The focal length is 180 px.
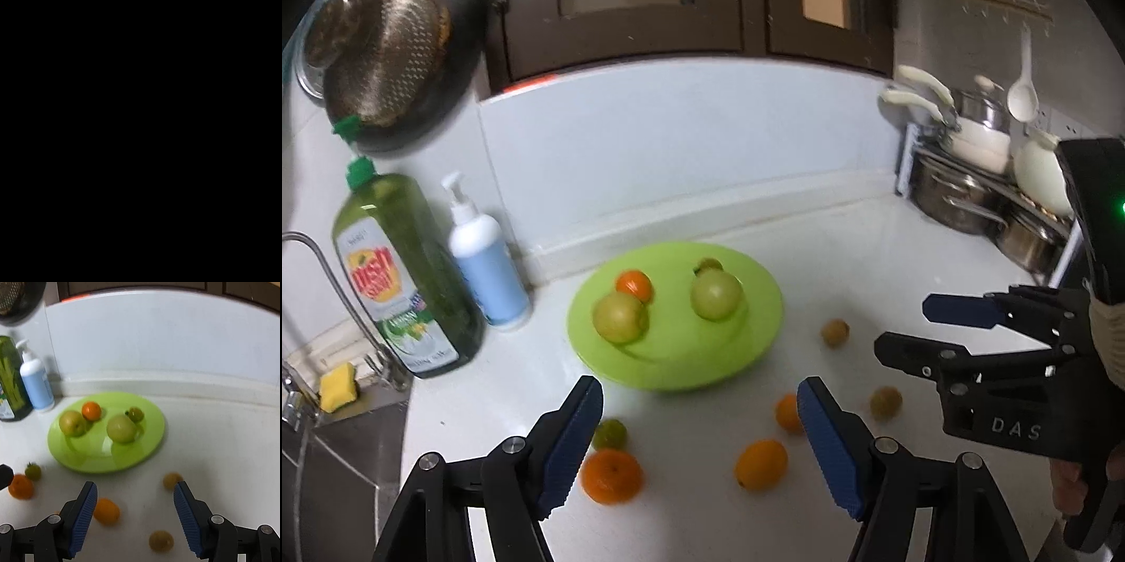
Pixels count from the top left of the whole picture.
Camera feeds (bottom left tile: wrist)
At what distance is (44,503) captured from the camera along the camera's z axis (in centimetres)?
21.9

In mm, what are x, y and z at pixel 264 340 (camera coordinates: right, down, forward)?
(294, -200, 315)

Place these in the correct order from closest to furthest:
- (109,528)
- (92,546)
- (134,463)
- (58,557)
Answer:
(58,557)
(92,546)
(109,528)
(134,463)

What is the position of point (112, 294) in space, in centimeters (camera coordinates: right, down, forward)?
(-5.4, -27.0, 30.0)

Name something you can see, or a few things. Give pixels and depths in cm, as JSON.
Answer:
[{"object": "green plate", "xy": [104, 450], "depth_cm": 29.4}]

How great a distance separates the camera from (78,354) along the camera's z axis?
39.3 centimetres

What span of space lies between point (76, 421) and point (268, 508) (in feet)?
1.16

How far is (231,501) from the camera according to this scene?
21.6cm

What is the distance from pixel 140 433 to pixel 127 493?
11.6 centimetres

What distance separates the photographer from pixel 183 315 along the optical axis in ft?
1.04

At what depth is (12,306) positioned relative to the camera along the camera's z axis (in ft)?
0.88

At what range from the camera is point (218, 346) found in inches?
13.79

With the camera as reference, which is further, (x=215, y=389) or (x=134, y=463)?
(x=215, y=389)

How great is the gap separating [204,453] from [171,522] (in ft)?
0.44

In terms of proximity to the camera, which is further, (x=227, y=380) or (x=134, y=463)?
(x=227, y=380)

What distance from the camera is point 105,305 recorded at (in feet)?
1.04

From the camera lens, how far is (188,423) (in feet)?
1.15

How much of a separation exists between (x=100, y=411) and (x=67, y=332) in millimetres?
211
